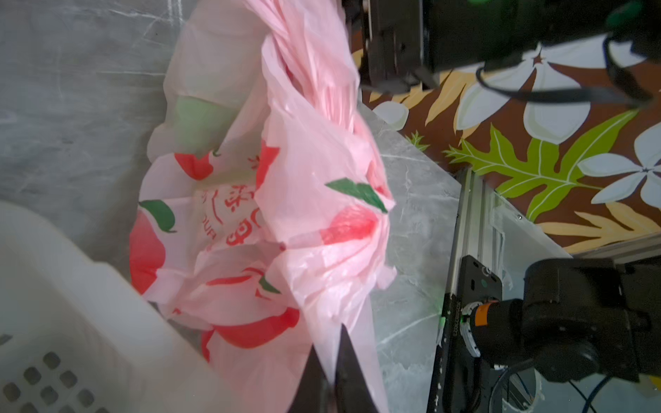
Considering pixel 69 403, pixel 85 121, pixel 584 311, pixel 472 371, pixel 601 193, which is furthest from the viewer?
pixel 601 193

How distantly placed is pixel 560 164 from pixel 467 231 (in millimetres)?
196

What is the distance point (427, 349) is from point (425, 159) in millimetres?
300

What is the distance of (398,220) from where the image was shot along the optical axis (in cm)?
34.4

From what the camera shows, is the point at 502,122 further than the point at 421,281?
Yes

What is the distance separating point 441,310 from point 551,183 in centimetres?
33.4

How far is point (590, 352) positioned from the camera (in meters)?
0.19

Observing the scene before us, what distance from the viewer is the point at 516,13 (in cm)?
11.2

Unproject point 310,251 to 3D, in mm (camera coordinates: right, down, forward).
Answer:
(-8, 17, 93)

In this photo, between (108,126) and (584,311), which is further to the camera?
(108,126)

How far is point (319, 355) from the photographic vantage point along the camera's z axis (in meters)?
0.07

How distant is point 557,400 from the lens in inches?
12.37

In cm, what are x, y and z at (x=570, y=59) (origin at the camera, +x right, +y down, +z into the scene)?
(32.9, -18.8, 32.3)

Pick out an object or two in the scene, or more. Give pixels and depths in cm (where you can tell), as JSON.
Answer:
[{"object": "bag", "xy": [286, 215]}, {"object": "twisted handles", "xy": [319, 81], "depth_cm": 11.9}]

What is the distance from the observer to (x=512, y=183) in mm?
467

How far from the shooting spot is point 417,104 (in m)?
0.46

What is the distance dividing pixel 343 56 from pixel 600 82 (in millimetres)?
424

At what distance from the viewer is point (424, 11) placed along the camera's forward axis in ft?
0.41
